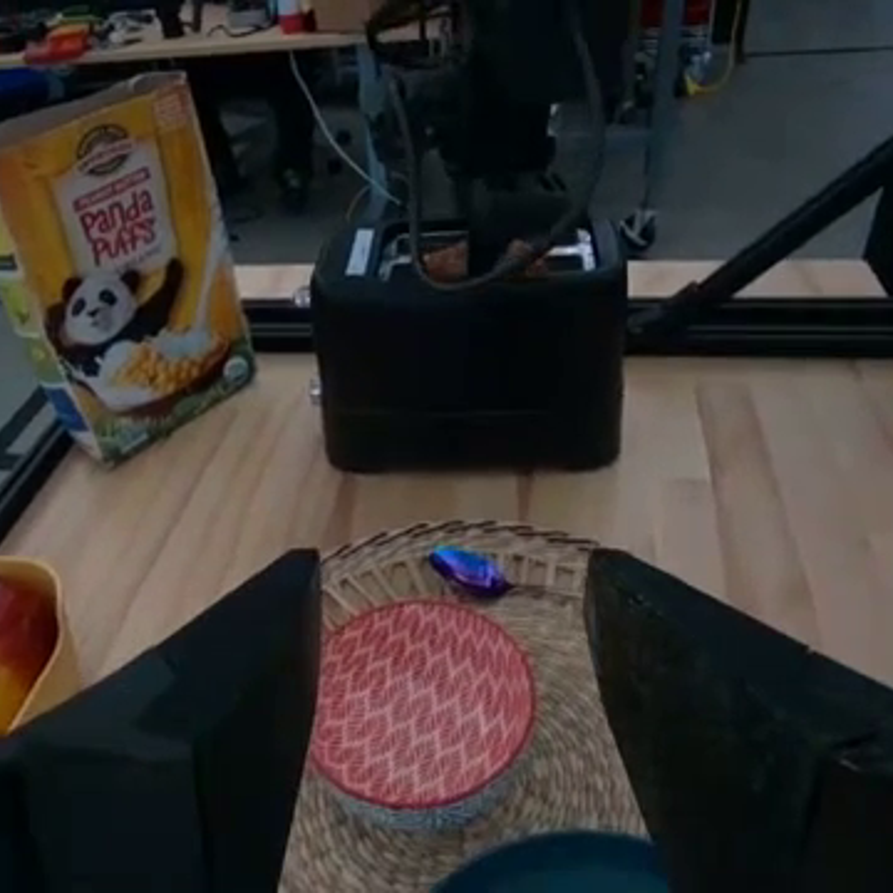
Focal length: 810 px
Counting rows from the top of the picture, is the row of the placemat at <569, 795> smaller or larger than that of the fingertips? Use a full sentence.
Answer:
The row number is larger for the placemat at <569, 795>.
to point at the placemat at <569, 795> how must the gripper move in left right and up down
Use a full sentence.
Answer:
Depth aside, aligning with the placemat at <569, 795> needs a move of 3.1 inches right and 9.8 inches down.
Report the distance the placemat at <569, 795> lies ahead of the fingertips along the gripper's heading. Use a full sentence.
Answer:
The approach-axis offset between the TCP and the placemat at <569, 795> is 9.1 inches.
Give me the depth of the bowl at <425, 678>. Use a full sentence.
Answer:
Looking through the camera, the bowl at <425, 678> is about 16.0 inches away.
